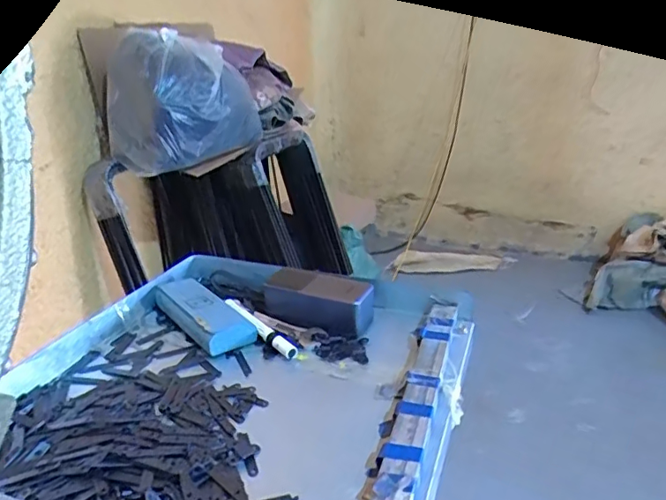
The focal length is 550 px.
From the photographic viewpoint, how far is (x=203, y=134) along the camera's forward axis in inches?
53.06

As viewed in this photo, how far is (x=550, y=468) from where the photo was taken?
5.374 ft

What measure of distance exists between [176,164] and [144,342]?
801 mm

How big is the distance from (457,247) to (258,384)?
7.570ft

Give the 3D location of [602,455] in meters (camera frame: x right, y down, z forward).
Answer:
(0.788, 0.602, 1.621)

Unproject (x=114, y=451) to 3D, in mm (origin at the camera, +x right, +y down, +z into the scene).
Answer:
(-183, 168, 464)

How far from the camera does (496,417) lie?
170.8 centimetres

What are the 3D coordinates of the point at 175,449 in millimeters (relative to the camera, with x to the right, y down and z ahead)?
(-134, 169, 471)

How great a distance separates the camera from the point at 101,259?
5.136 feet

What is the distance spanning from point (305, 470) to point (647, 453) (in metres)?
1.53

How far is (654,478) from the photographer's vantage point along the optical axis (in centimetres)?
158.3

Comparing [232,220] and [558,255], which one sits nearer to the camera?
[232,220]

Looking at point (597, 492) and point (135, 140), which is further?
point (597, 492)

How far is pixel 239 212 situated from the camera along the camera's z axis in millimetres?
1661

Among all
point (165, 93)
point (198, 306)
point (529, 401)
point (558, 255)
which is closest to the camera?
point (198, 306)

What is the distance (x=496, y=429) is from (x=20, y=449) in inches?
58.77

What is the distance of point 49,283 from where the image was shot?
137.0 cm

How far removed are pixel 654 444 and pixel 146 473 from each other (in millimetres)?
1637

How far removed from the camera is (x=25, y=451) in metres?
0.47

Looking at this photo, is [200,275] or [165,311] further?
[200,275]

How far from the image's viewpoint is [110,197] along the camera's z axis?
1.41 m

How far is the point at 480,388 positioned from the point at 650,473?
0.52 metres

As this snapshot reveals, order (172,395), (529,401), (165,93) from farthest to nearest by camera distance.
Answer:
(529,401)
(165,93)
(172,395)
